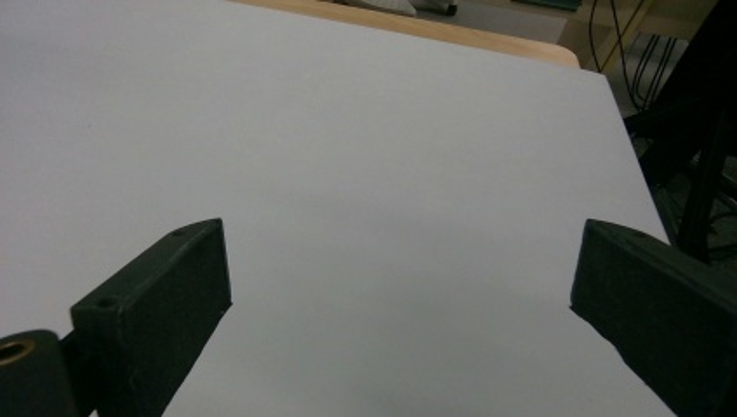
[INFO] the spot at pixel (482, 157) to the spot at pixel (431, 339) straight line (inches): 5.3
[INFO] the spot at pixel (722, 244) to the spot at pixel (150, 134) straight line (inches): 54.7
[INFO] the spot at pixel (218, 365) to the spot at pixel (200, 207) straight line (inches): 3.4
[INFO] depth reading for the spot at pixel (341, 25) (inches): 14.4
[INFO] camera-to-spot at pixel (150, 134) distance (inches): 9.3
